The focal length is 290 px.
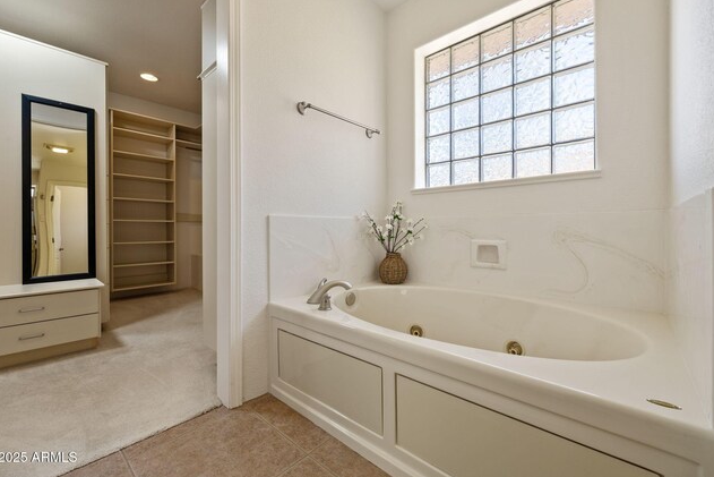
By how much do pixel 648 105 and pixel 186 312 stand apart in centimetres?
387

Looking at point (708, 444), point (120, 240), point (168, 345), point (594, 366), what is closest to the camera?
point (708, 444)

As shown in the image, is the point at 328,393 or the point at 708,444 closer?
the point at 708,444

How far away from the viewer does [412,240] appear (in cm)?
204

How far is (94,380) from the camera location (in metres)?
1.67

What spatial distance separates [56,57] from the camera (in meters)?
2.42

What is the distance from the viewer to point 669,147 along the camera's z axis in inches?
48.0

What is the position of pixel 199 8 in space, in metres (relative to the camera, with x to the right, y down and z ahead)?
(-1.23, -1.79, 2.26)

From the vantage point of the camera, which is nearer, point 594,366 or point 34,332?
point 594,366

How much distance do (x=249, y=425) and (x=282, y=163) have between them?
4.20 feet

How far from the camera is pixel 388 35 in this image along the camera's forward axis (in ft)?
7.40

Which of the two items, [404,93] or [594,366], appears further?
[404,93]

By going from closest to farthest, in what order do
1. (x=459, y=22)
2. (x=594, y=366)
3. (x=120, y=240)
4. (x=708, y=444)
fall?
(x=708, y=444) < (x=594, y=366) < (x=459, y=22) < (x=120, y=240)

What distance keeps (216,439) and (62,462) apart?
0.51 metres

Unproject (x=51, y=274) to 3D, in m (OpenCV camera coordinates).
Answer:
(-2.47, 0.29, 2.35)

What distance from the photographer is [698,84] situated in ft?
2.65

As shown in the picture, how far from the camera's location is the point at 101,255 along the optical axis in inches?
104

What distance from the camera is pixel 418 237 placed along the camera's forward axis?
2040 millimetres

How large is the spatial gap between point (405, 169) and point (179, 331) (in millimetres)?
2336

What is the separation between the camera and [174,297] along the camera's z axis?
12.3ft

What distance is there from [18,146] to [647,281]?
4.07m

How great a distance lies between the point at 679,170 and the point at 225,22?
79.3 inches

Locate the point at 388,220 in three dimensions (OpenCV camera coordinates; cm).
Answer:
(24, -13, 215)
